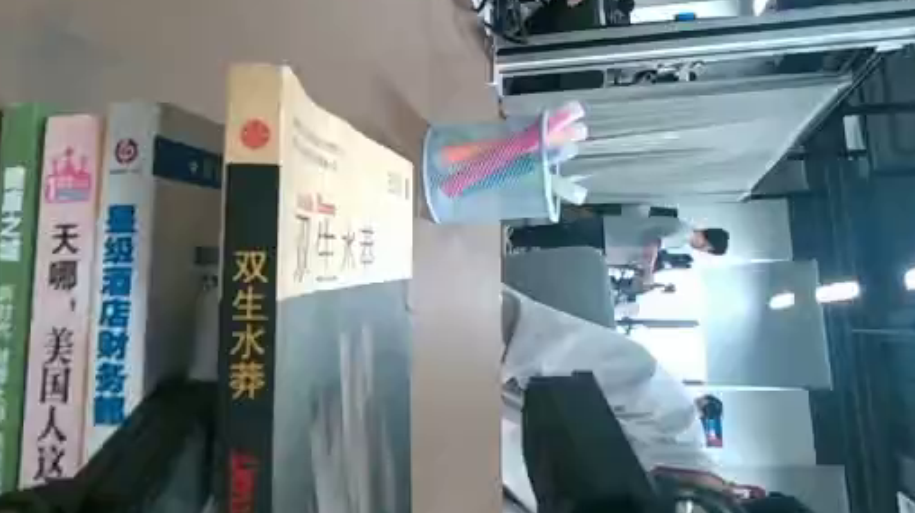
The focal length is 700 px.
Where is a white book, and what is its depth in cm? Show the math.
Position in the image: (157, 224)
Endpoints: (94, 279), (201, 285)
Size in the image = √((201 - 94)² + (285 - 279)²) = 107 px
Real size ≈ 2.6 cm
Depth = focal length · real size / size in the image = 700 · 2.6 / 107 = 17.0 cm
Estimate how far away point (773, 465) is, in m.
5.97
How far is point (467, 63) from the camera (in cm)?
74.2
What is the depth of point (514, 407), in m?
1.15
